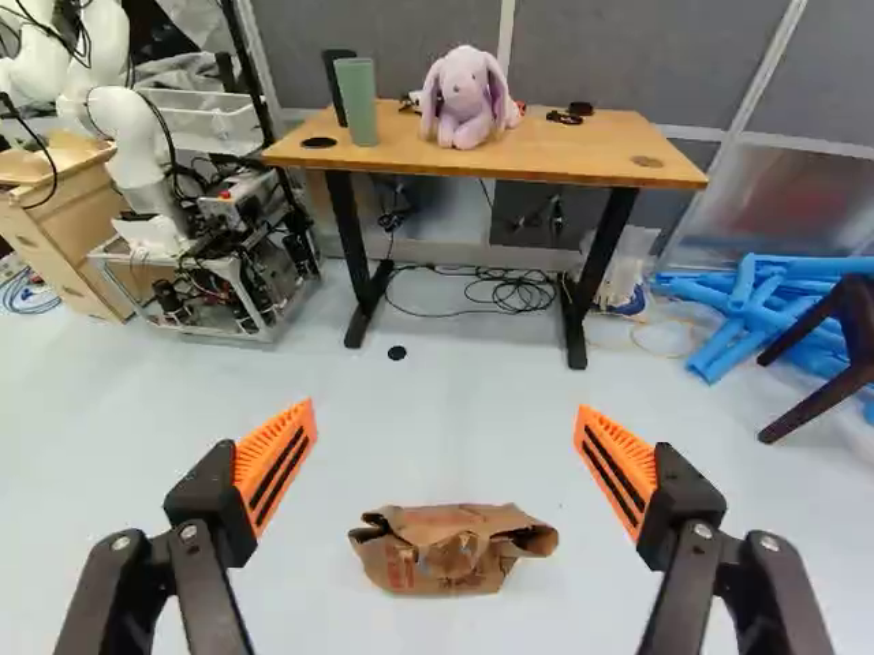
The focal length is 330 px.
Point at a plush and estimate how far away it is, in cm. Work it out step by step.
Location: (466, 100)
Edges: (420, 119), (506, 77)
Size in pixels = √((506 - 420)² + (119 - 77)²) = 96 px
Physical size ≈ 23.5 cm
Distance = focal length · physical size / size in pixels = 330 · 23.5 / 96 = 80.8 cm
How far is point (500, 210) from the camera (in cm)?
147.1
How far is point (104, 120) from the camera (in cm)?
73.8
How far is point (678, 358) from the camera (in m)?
1.297
